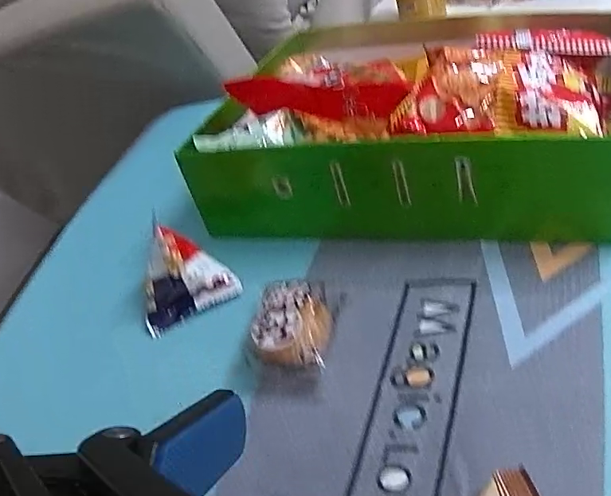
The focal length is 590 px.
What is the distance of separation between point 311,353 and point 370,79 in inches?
6.90

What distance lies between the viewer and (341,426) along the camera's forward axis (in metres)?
0.26

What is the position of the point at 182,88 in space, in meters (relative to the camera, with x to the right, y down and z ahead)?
(-0.139, -0.172, 0.625)

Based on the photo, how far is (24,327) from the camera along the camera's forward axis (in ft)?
1.29

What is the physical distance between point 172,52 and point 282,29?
0.18 metres

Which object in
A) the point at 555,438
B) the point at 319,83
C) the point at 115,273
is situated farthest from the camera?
the point at 115,273

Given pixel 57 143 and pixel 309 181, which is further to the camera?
pixel 57 143

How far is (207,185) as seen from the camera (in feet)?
1.22

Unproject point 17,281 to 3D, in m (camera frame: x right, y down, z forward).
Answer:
(-0.705, 0.075, 1.314)

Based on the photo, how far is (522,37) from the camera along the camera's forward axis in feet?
1.14

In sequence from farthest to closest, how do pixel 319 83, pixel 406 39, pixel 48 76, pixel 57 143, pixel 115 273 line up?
pixel 57 143 → pixel 48 76 → pixel 406 39 → pixel 115 273 → pixel 319 83

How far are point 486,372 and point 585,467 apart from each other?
67mm

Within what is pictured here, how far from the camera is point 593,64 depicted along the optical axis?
0.34 m

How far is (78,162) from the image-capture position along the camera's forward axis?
31.21 inches

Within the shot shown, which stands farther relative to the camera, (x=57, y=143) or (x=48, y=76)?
(x=57, y=143)

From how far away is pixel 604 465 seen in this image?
20.1 centimetres

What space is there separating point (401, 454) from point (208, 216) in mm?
215

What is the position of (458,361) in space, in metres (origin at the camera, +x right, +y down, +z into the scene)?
(0.071, 0.054, 0.267)

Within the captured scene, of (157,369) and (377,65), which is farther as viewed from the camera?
(377,65)

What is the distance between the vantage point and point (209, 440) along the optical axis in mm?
113

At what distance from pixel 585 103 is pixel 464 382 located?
0.18 metres

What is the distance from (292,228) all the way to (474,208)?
4.58 inches

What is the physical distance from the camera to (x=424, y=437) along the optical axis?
0.24 m
